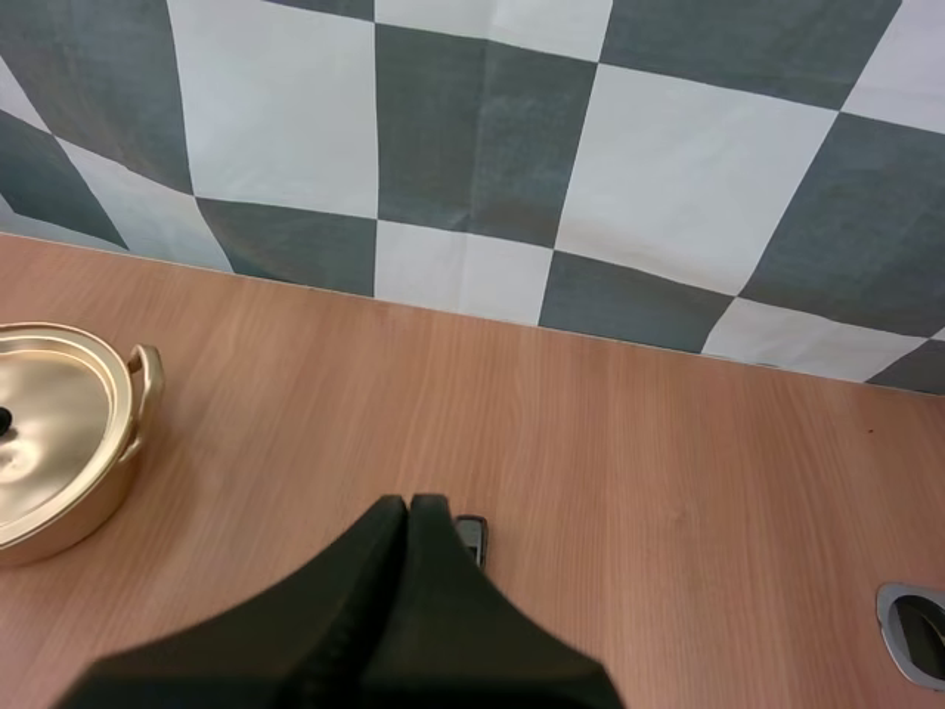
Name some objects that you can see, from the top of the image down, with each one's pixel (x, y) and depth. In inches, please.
gold metal pot: [76, 418]; 14.7 in
small black device: [471, 531]; 15.7 in

